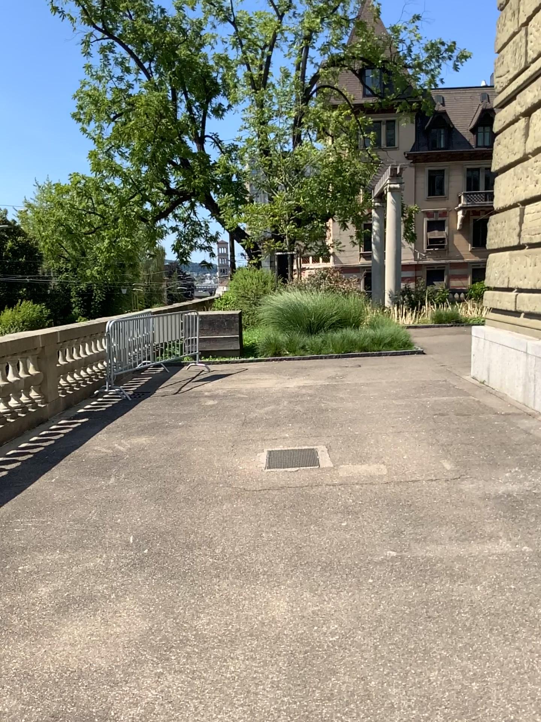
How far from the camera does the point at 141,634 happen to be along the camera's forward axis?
2.65m

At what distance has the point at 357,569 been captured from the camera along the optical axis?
312 cm

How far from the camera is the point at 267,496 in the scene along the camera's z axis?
14.1 ft

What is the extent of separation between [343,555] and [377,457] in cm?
175

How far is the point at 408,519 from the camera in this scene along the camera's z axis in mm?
3711

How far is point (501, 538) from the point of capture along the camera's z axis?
333cm

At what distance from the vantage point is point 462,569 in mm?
3039

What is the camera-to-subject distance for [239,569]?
3.21 m

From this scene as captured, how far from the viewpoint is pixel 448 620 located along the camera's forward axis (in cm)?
261

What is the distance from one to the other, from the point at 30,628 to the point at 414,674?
171cm

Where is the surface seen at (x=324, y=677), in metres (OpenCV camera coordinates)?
(0.21, 1.23, 2.27)

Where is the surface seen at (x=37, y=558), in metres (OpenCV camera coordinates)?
(-1.33, 1.18, 3.42)

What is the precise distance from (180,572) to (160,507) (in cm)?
107

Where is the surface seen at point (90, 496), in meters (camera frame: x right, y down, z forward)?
(-1.34, 1.07, 4.47)

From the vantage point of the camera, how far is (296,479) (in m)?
4.64
